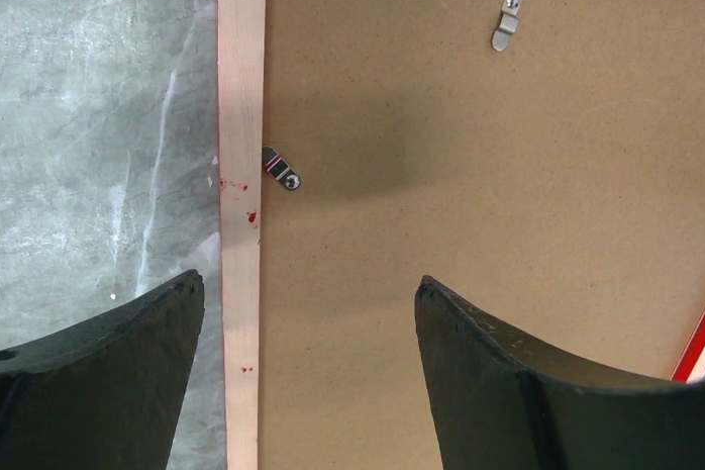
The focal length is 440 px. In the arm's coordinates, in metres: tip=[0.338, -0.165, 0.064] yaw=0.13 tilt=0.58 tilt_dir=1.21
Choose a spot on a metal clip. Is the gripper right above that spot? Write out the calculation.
Metal clip: at (276, 166)
Where the gripper would land: (281, 230)
Gap right in the image ≈ -0.002 m
Gap up in the image ≈ 0.030 m
Image right, in the arm's axes = (cos(yaw), sin(yaw)) = (cos(0.13), sin(0.13)) = (0.992, 0.130)
Image up, in the arm's axes = (-sin(yaw), cos(yaw)) = (-0.130, 0.992)
Move = gap right × image right + gap up × image up = -0.002 × (0.992, 0.130) + 0.030 × (-0.130, 0.992) = (-0.006, 0.029) m
Target = tip + move = (0.338, -0.165) + (-0.006, 0.029) = (0.332, -0.136) m
Length of the move = √((-0.006)² + 0.029²) = 0.030 m
Lined up (within 0.02 m)? 0.030 ≥ 0.02, so no
